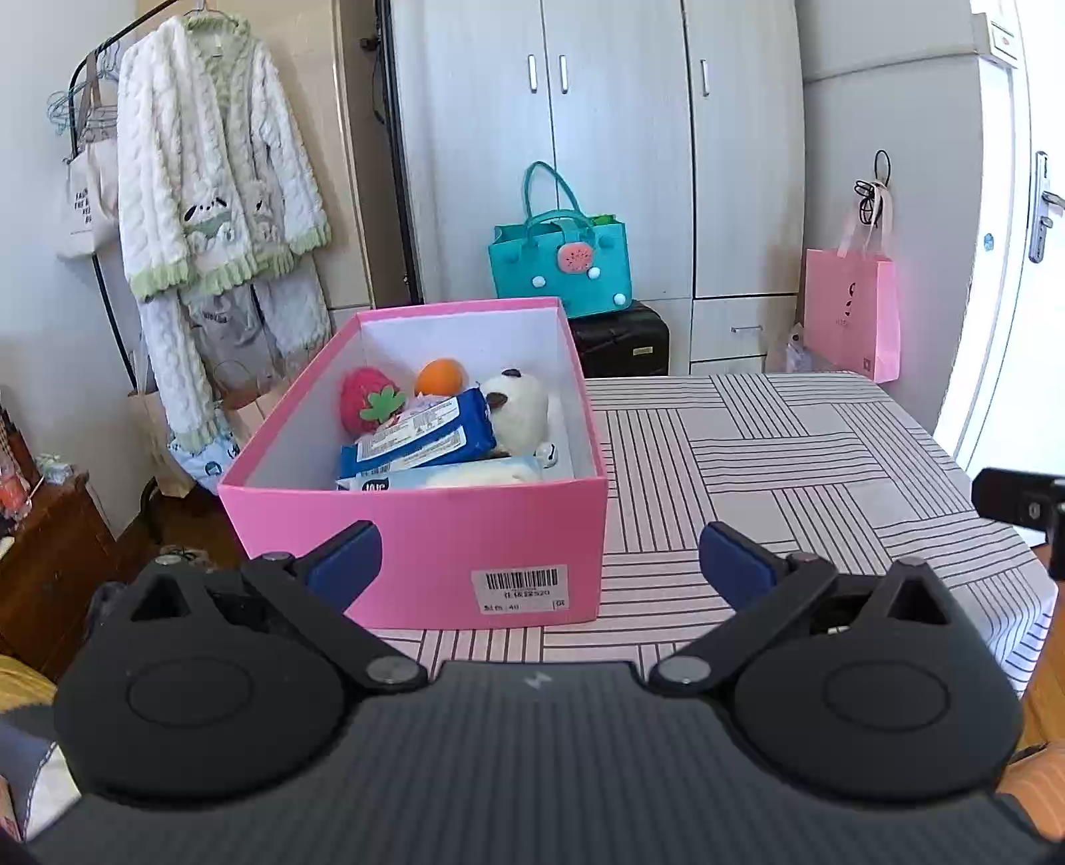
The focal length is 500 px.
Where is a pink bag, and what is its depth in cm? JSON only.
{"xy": [852, 295], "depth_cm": 93.0}
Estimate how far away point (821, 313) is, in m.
1.054
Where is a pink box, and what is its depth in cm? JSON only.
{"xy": [441, 539], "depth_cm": 23.4}
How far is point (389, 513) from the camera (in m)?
0.225
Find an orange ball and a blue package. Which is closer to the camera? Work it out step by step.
Orange ball: pixel (441, 376), depth ≈ 47.6 cm
Blue package: pixel (452, 430), depth ≈ 36.3 cm
Comparison: 36.3 < 47.6
Closer: blue package
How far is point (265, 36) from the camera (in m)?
0.904
